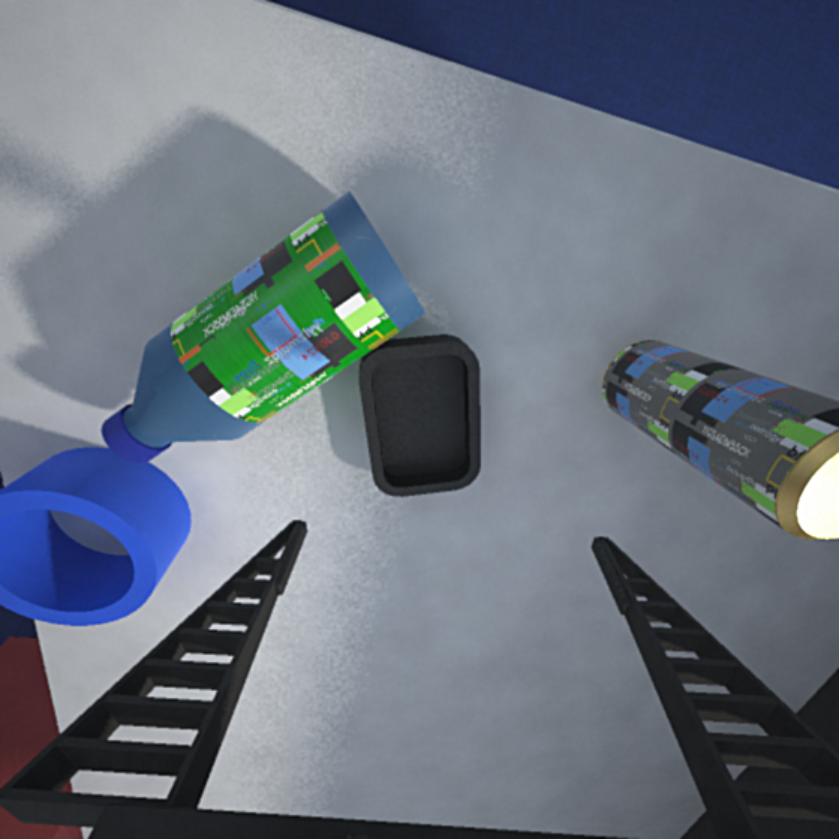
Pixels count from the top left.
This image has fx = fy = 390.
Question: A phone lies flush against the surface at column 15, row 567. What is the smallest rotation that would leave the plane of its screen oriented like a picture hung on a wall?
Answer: approximately 0°

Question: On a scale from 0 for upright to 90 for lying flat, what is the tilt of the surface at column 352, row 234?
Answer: approximately 60°

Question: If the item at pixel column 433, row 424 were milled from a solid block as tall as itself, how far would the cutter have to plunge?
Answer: approximately 14 millimetres

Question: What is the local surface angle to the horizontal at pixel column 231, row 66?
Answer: approximately 0°

